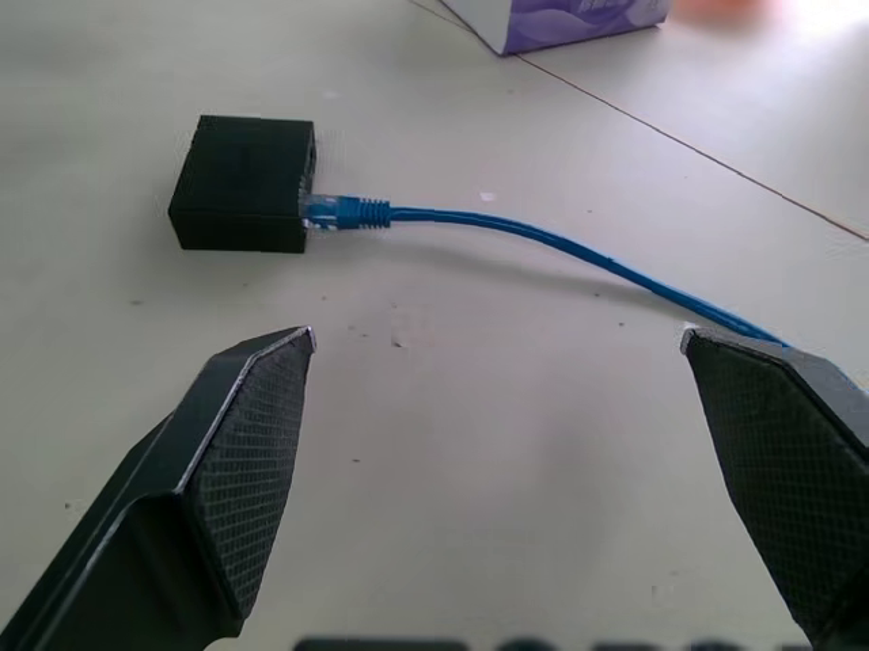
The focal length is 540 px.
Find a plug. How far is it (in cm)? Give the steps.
Location: (341, 212)
Edges: (304, 211), (391, 215)
Size in the image = sqrt((391 - 304)^2 + (215 - 211)^2) = 87 px
True size ≈ 3.1 cm
Distance from the camera = focal length * true size / size in the image = 540 * 3.1 / 87 = 19.2 cm
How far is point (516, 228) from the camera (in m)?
0.199
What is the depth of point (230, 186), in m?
0.187
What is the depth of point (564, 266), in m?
0.199
